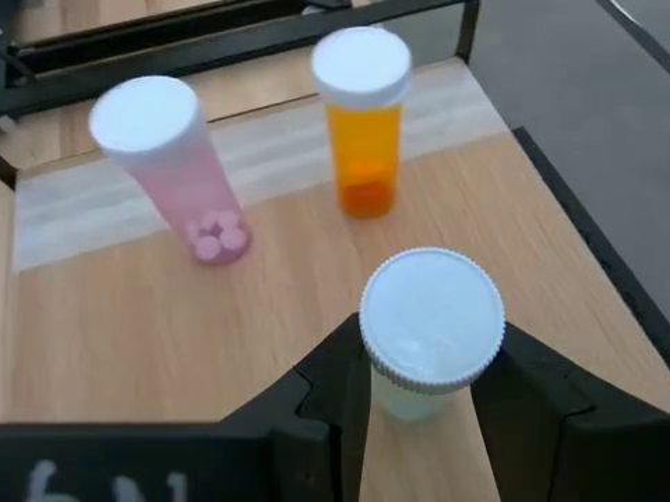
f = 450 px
[INFO] the white cap seen at (x=433, y=320) width: 1.1 inches
[INFO] the white cap seen at (x=433, y=320) to the small orange bottle seen at (x=362, y=55) straight line: 2.9 inches
[INFO] camera range to the small orange bottle seen at (x=362, y=55): 4.6 inches
